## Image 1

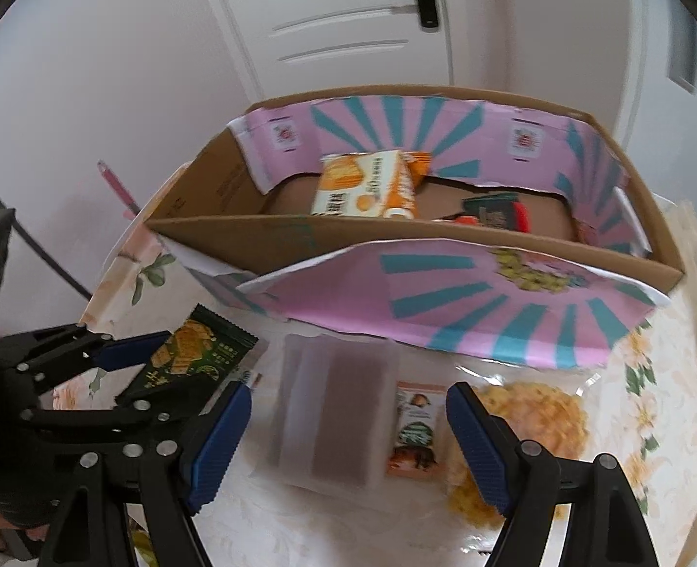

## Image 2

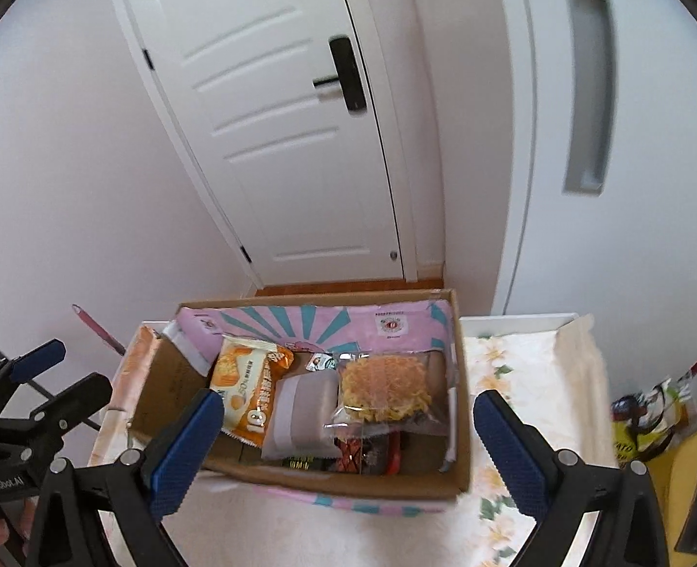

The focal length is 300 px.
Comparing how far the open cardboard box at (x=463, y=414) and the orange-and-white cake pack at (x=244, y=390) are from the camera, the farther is the orange-and-white cake pack.
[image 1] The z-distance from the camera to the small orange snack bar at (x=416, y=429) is 150 millimetres.
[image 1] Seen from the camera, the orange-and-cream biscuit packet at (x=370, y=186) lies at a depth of 212 millimetres.
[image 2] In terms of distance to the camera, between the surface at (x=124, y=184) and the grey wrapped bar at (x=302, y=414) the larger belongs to the surface at (x=124, y=184).
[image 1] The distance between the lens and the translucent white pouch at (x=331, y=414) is 140 millimetres.
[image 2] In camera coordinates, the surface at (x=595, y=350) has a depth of 213 millimetres.
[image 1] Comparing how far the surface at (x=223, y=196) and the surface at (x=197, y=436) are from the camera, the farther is the surface at (x=223, y=196).
